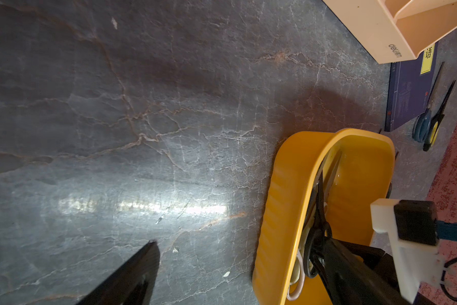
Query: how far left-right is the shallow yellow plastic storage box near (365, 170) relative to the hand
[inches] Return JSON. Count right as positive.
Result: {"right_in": 6.9}
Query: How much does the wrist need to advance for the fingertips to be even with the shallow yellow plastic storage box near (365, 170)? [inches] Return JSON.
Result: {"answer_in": 5.7}
